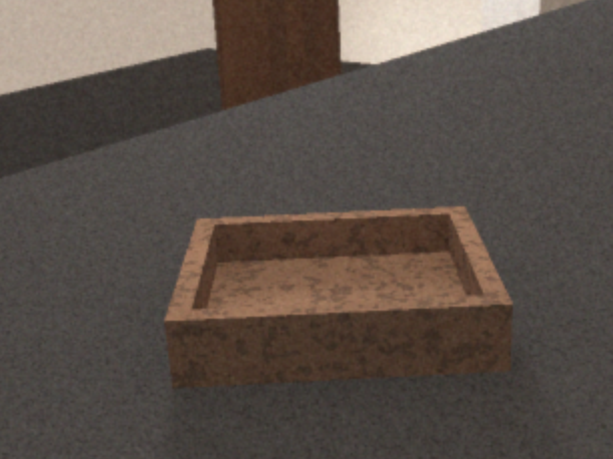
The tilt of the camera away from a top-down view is 70°.
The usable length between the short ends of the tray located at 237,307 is 82 mm.
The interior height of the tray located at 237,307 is 14 mm.
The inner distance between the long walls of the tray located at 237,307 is 69 mm.
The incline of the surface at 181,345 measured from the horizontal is 90°.
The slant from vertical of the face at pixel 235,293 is 90°.
